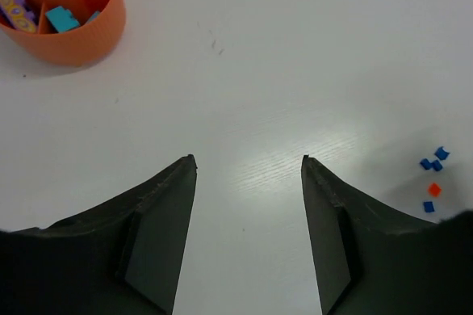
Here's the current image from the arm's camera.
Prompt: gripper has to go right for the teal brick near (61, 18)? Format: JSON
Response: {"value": false}

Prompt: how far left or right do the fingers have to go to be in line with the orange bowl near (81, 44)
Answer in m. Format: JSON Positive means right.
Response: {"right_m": -0.209}

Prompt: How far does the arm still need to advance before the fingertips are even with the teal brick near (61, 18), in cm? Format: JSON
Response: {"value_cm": 24.1}

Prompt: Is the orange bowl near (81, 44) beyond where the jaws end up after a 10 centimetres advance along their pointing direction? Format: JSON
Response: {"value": true}

